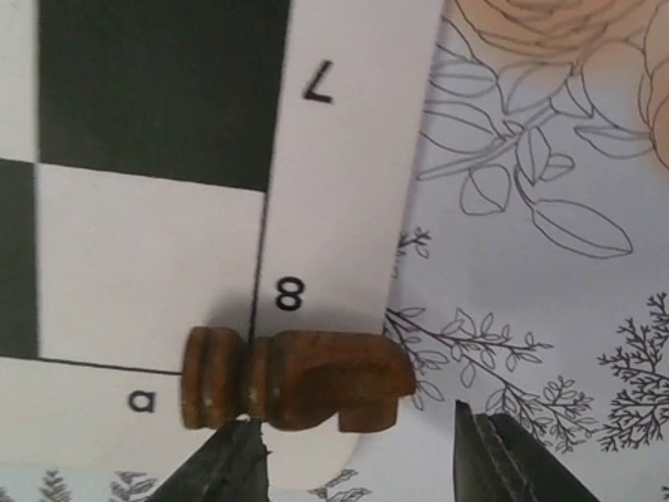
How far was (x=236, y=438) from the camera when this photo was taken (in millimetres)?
85

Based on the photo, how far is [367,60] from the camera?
97 millimetres

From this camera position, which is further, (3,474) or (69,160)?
(3,474)

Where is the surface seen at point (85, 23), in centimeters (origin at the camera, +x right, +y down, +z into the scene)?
(-3.7, -3.4, 9.5)

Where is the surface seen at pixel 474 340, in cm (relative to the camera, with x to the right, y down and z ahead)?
(2.6, 1.6, 11.8)

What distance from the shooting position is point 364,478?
0.427ft

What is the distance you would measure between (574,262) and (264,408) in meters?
0.059

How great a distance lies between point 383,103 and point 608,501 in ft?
0.317

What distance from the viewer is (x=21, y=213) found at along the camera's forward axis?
0.107 m

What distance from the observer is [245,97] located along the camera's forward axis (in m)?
0.099

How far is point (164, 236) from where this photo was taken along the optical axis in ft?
0.355

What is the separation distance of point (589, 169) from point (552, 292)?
0.023 metres

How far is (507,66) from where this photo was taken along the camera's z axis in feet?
0.324

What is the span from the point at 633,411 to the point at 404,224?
61 millimetres

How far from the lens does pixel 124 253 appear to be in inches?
4.31

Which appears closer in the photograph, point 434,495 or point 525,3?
point 525,3

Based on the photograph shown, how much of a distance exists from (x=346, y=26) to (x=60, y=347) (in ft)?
0.246

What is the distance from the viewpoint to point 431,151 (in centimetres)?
10.4

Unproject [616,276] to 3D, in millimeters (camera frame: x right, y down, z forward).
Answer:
(51, 5, 113)

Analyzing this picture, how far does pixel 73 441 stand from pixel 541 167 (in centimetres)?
10.0
